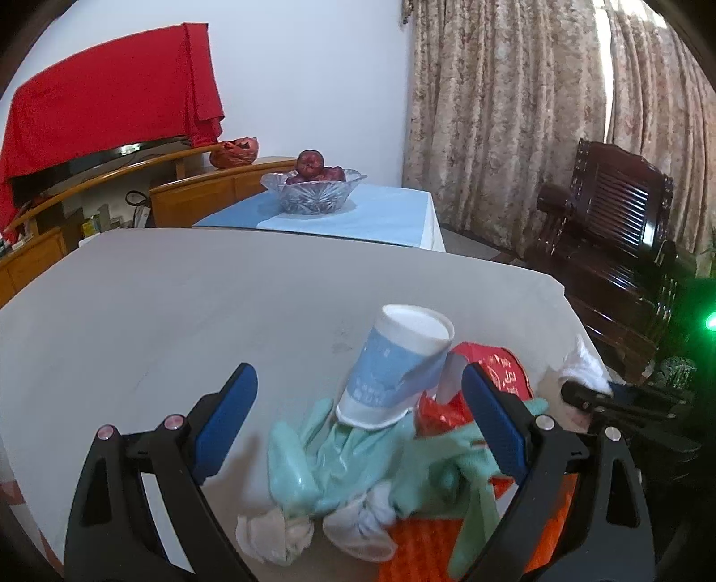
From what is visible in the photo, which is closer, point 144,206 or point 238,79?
point 144,206

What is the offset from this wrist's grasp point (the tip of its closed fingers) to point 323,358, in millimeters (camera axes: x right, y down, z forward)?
(-34, 25, 118)

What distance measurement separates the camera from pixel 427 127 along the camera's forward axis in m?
2.023

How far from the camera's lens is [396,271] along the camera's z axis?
0.396 m

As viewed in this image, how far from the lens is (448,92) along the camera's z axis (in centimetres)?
167.7

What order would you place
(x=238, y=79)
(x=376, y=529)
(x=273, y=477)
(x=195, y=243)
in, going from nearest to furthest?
1. (x=376, y=529)
2. (x=273, y=477)
3. (x=195, y=243)
4. (x=238, y=79)

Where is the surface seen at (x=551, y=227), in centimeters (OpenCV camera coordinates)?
(85.8, -29.8, 99.5)

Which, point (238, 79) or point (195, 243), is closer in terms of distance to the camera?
point (195, 243)

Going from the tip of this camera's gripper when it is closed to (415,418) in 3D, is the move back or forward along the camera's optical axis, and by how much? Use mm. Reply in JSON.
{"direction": "forward", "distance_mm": 45}

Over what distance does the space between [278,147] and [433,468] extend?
1.874 m

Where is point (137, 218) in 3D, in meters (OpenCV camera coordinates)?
(-1.184, -0.401, 1.068)

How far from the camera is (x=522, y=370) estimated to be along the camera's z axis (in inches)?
7.99

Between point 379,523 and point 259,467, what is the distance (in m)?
0.093

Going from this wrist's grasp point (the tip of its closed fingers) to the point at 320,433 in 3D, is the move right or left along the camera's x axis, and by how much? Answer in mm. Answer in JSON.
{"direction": "left", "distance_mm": 27}

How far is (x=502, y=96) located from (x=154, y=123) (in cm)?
215.1

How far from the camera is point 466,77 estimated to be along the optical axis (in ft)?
5.041

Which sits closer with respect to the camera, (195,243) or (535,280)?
(535,280)

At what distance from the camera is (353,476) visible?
0.434 feet

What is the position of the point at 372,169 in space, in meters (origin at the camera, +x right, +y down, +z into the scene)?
(0.103, -1.073, 2.204)

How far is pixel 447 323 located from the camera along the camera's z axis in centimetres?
17.5

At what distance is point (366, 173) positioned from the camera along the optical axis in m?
2.189

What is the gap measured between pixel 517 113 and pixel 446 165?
0.769 meters

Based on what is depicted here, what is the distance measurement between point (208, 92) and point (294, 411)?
1.350m

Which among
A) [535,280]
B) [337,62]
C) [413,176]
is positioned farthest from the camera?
[413,176]

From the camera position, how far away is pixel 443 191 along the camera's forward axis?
2.137m

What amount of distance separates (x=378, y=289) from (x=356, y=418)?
0.687 feet

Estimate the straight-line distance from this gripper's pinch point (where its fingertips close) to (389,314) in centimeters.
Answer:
4.7
